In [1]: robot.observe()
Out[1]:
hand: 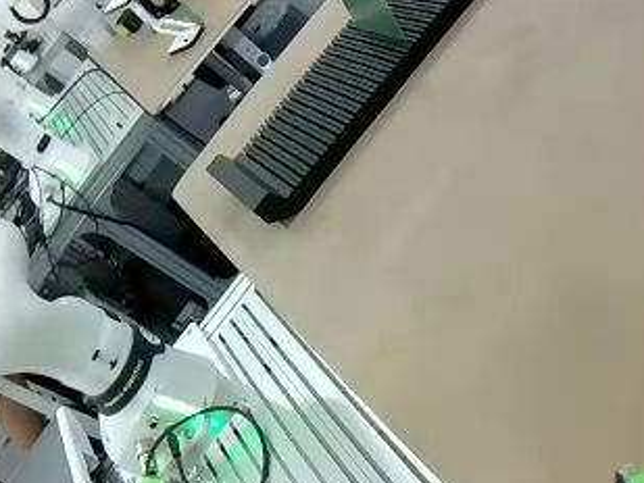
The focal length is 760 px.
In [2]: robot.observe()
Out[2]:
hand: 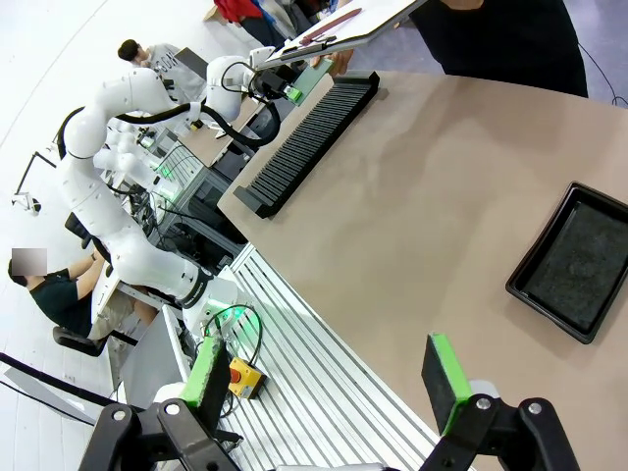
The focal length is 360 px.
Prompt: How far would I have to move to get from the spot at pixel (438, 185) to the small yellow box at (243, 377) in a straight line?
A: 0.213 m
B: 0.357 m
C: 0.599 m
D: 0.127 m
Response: C

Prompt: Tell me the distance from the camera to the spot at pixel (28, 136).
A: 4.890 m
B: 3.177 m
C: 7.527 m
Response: B

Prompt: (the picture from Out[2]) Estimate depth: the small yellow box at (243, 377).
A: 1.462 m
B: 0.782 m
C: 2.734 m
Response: B

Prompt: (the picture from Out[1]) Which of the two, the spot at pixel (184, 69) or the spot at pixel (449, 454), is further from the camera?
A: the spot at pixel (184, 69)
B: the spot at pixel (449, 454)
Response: A

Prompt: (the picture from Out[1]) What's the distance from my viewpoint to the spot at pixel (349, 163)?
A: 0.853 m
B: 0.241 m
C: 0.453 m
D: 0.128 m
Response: A

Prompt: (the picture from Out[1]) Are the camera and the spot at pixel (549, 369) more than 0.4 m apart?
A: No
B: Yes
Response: B

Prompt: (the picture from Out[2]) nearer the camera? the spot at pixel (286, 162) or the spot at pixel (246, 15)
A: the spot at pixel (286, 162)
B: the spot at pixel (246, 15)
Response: A

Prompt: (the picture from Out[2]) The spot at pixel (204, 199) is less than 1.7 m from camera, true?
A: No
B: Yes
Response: A

